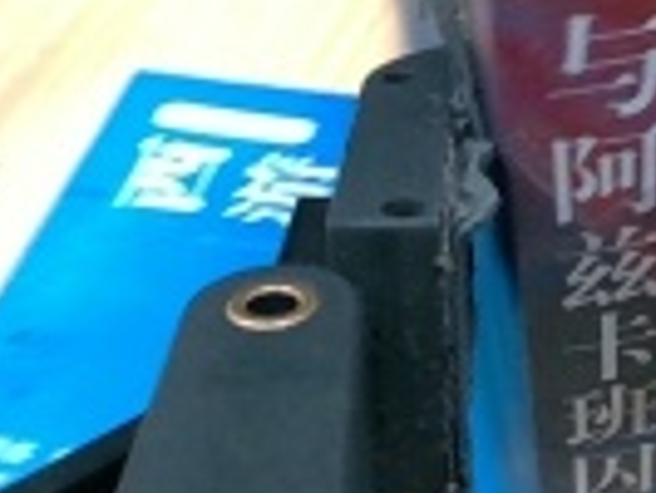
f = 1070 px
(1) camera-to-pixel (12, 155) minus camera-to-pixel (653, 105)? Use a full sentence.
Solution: The difference in camera distance, pixel (12, 155) minus pixel (653, 105), is 31.4 cm.
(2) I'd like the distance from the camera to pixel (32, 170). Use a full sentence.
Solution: Measured from the camera, pixel (32, 170) is 38.3 cm away.
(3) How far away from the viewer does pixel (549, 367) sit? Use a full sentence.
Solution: The distance between the lens and pixel (549, 367) is 9.5 cm.
